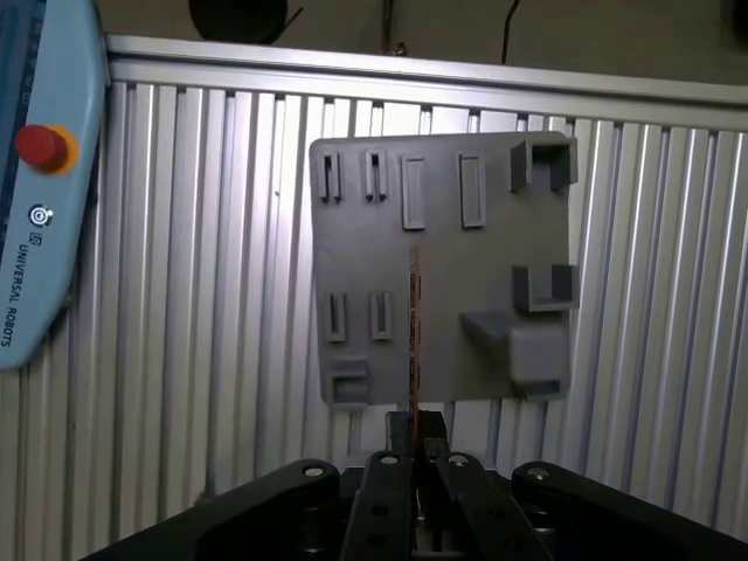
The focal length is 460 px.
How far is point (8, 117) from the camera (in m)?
0.334
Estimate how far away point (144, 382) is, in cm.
38.3
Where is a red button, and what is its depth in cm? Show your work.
Location: (42, 149)
Opposite edges: (32, 166), (50, 129)
Size in the image = √((50 − 32)² + (166 − 129)²) = 41 px
Real size ≈ 2.8 cm
Distance from the camera = focal length × real size ÷ size in the image = 460 × 2.8 ÷ 41 = 31.4 cm
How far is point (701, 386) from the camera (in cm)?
38.7
